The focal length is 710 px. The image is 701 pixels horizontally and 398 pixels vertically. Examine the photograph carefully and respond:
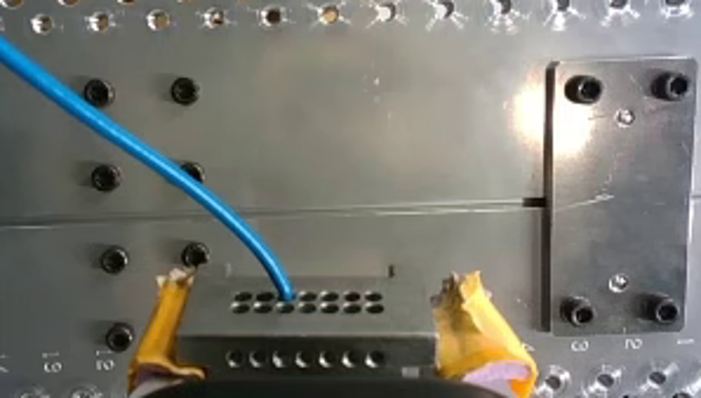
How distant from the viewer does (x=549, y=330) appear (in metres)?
0.272

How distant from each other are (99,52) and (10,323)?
107 millimetres

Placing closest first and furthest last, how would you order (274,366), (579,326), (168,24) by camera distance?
(274,366) < (168,24) < (579,326)

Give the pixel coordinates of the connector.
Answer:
(306, 316)

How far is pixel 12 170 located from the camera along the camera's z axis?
250 millimetres

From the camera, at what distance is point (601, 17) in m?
0.255

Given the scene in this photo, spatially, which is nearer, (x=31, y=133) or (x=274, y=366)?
(x=274, y=366)

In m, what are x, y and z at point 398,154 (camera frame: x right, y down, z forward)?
(0.017, -0.016, 0.258)

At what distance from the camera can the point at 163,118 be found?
25.0 cm

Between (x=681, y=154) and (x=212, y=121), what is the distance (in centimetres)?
16.6

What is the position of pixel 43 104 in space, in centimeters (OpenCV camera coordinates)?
(-10.9, -3.4, 24.7)

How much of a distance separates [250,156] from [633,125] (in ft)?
0.446

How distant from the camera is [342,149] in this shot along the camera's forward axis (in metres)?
0.257

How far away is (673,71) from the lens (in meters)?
0.253

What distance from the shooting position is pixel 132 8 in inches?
9.59

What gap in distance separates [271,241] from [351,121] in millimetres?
53

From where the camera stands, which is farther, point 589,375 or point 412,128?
point 589,375

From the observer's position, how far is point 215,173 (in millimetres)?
255
